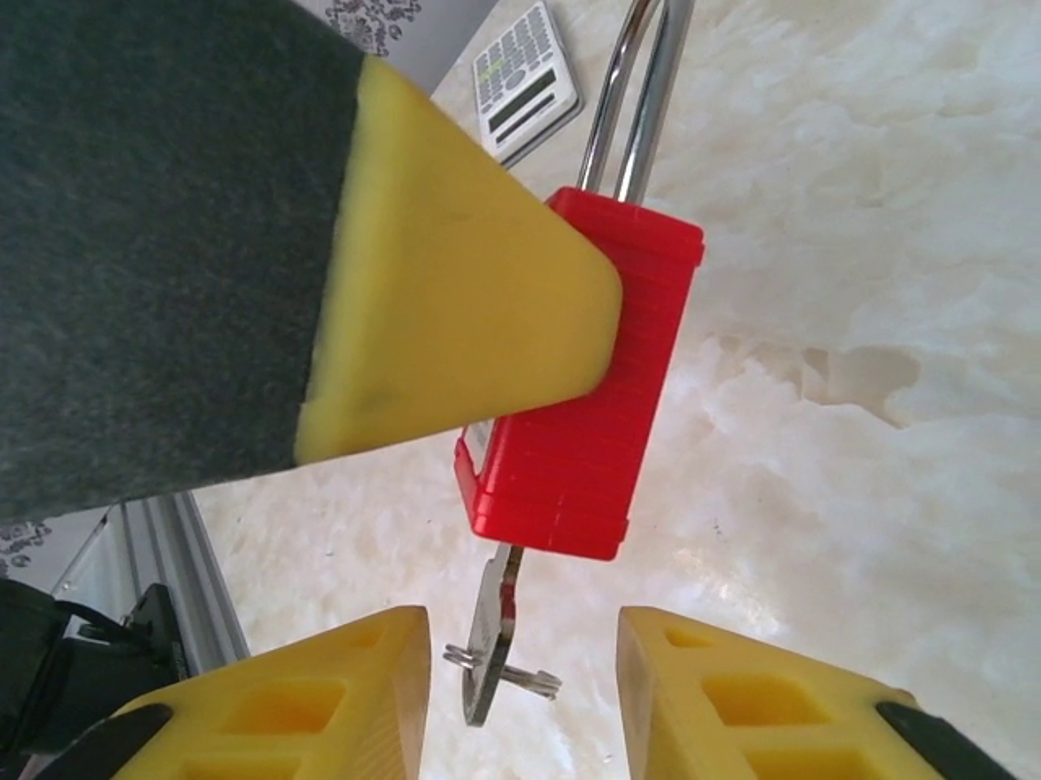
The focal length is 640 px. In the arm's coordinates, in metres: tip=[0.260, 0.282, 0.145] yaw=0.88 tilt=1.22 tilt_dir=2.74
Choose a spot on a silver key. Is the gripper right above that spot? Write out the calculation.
Silver key: pixel (492, 642)
Spot straight below the gripper: (525, 638)
Error right in the image ≈ -0.007 m
Error up in the image ≈ 0.001 m
Image right, in the arm's axes = (cos(yaw), sin(yaw)) = (cos(0.88), sin(0.88)) = (0.637, 0.771)
Image up, in the arm's axes = (-sin(yaw), cos(yaw)) = (-0.771, 0.637)
Move = error right × image right + error up × image up = -0.007 × (0.637, 0.771) + 0.001 × (-0.771, 0.637) = (-0.005, -0.005) m
Target = tip + move = (0.260, 0.282) + (-0.005, -0.005) = (0.255, 0.277) m
Length of the move = √((-0.005)² + (-0.005)²) = 0.007 m
Lined up (within 0.02 m)? 0.007 < 0.02, so yes
